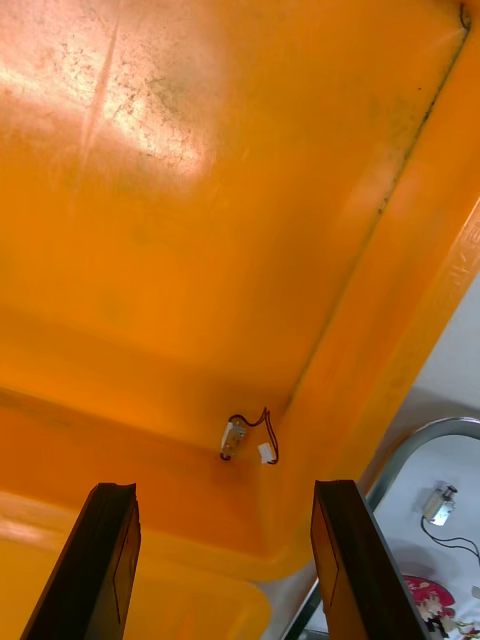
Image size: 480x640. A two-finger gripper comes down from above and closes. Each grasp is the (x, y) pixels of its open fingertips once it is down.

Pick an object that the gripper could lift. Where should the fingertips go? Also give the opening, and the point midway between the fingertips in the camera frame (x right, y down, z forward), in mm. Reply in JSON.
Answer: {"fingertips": [[421, 489], [451, 520]], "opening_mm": 38, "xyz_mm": [142, 134, 268]}

